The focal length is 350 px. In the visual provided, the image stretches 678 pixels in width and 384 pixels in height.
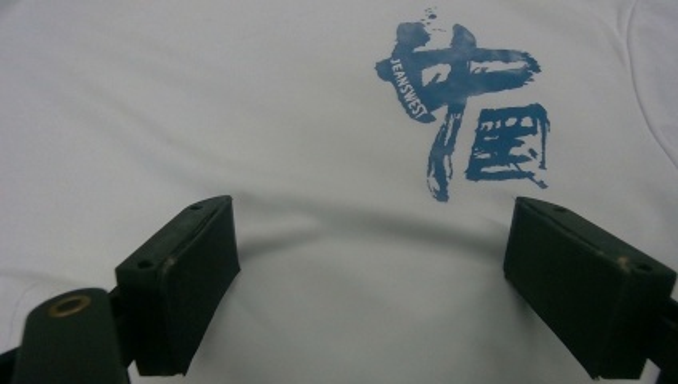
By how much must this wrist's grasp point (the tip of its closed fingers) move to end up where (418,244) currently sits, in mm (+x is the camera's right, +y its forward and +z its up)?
(20, 12, -12)

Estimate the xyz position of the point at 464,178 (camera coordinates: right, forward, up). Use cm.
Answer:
(4.9, 13.6, 0.5)

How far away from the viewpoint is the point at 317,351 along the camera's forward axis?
0.337 feet

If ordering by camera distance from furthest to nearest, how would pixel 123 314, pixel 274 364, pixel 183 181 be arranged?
1. pixel 183 181
2. pixel 274 364
3. pixel 123 314

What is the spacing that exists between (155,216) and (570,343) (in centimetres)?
14.2

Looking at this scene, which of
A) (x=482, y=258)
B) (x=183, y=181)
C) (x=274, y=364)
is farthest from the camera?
(x=183, y=181)

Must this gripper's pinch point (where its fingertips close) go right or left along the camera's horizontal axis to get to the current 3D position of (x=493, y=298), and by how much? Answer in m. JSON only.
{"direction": "right", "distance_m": 0.042}

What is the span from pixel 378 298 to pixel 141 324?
69mm

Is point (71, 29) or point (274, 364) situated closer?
point (274, 364)

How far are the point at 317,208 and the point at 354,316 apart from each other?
3.9 cm

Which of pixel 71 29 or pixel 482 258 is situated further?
pixel 71 29

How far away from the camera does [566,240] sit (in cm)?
8.0

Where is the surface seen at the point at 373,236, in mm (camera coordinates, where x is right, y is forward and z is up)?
(13, 125, -16)

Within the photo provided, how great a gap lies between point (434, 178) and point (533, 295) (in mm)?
56

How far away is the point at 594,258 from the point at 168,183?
0.146 m

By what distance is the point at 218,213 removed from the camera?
93 millimetres

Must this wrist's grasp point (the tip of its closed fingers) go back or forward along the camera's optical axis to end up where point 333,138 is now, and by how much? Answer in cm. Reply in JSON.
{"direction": "forward", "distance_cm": 3.5}

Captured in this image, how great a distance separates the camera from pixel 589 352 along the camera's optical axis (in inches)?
2.95

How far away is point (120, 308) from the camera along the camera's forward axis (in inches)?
2.65

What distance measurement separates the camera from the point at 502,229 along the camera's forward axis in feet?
0.412

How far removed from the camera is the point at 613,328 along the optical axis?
69 millimetres

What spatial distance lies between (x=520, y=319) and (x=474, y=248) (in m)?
0.026

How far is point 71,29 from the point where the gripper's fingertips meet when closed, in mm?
168

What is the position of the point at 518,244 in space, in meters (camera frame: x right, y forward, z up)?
(0.054, 0.103, -0.016)

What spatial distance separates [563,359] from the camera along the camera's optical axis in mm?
104

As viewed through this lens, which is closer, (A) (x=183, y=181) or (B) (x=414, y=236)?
(B) (x=414, y=236)

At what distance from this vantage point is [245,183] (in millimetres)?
132
